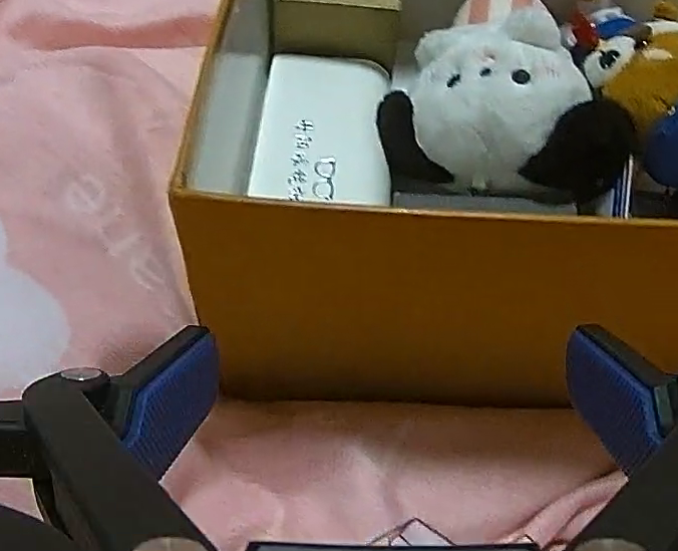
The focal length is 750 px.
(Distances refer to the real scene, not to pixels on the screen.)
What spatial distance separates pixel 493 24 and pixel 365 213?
0.161m

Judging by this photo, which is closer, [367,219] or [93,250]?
[367,219]

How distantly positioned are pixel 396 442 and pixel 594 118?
143 mm

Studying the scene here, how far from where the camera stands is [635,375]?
109 mm

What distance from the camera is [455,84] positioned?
291 millimetres

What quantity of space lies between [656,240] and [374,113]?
6.84 inches

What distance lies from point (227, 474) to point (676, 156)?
207 mm

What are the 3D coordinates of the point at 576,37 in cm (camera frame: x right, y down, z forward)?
(11.7, -11.5, 34.2)

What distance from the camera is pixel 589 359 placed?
0.126m

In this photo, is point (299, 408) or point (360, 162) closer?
point (299, 408)

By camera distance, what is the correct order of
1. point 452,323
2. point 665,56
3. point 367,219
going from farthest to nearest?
1. point 665,56
2. point 452,323
3. point 367,219

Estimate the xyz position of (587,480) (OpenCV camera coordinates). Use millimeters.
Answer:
(86, 75, 251)

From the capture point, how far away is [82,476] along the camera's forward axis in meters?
0.079

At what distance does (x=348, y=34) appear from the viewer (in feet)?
1.107

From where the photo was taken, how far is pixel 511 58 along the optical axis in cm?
28.7

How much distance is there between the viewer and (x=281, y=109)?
0.325 metres

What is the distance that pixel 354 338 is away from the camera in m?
0.234
